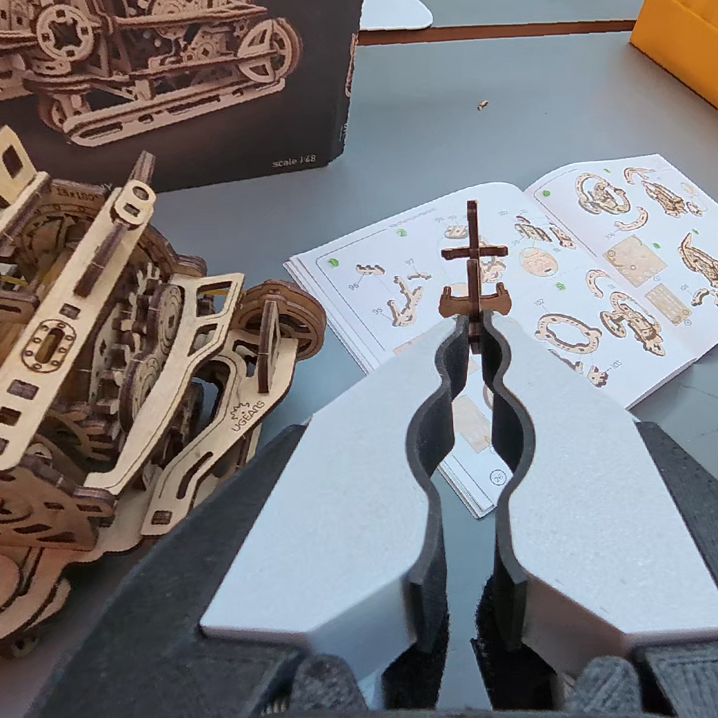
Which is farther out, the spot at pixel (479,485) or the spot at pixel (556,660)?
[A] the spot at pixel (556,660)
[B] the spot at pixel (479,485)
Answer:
B
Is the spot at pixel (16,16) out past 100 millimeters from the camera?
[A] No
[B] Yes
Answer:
B
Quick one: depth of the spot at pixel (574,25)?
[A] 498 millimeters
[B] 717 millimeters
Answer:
A
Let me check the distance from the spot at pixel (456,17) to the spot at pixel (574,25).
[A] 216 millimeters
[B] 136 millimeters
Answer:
B
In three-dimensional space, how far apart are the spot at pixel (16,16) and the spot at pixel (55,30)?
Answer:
10 millimeters
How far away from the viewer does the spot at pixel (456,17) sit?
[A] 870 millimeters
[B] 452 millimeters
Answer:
B
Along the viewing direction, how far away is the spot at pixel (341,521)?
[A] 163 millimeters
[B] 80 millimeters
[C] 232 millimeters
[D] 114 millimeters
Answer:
B
